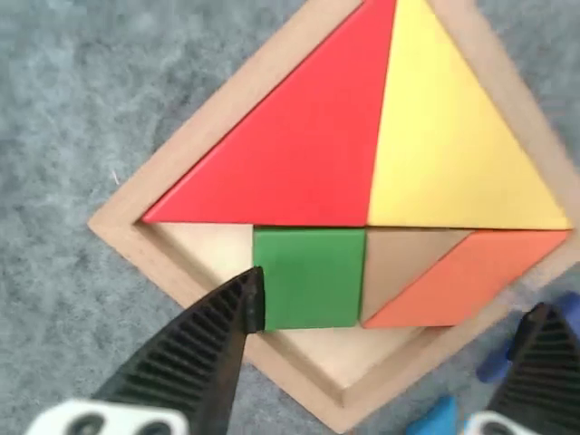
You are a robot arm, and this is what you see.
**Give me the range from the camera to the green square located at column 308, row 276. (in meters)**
I'd say 0.136 meters.

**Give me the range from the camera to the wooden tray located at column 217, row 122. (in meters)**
I'd say 0.119 meters.

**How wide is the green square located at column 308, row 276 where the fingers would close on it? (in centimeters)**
About 3.3 centimeters, judging by the image.

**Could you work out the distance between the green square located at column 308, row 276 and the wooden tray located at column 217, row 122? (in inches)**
I get 2.3 inches.

